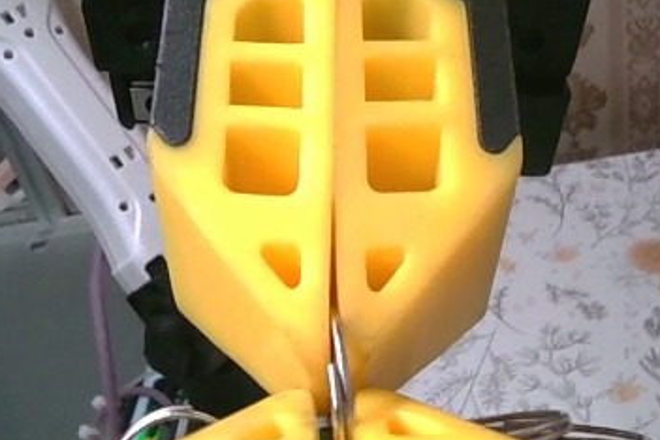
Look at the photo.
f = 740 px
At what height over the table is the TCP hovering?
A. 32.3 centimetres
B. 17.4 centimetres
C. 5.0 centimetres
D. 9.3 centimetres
A
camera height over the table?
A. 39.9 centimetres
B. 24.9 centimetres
A
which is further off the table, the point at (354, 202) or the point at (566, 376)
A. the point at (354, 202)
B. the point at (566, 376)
A
